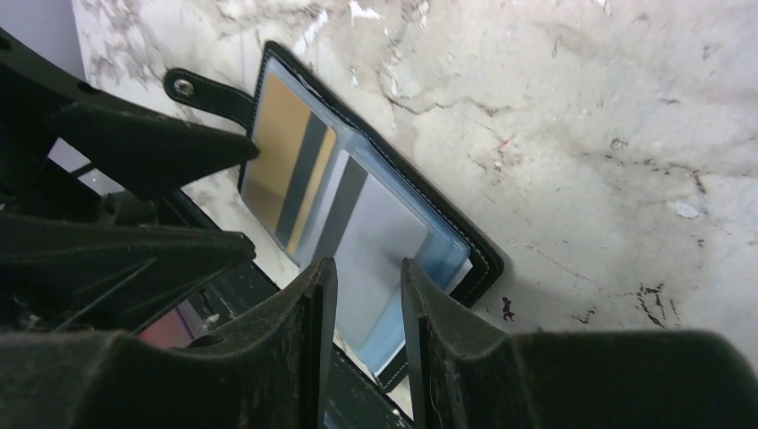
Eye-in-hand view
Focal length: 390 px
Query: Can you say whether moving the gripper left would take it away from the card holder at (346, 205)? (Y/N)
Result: N
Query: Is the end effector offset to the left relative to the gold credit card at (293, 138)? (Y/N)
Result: N
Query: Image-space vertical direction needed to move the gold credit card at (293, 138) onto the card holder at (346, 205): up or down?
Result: down
